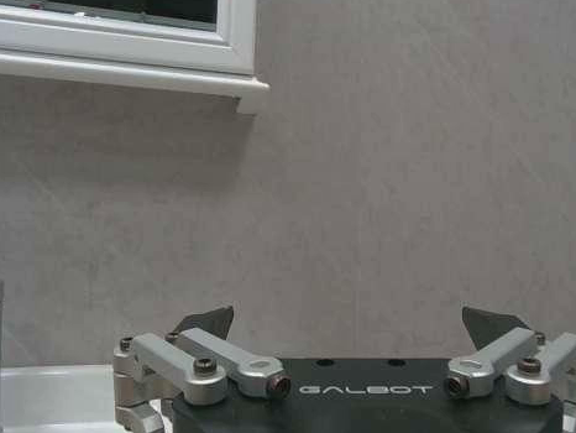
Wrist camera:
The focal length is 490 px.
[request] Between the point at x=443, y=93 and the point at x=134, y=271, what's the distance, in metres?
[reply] 0.563m
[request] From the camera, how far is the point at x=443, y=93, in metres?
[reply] 0.790m
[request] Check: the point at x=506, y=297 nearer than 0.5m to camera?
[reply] no
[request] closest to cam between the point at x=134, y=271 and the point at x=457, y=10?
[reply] the point at x=134, y=271
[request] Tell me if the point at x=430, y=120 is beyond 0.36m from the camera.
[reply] yes
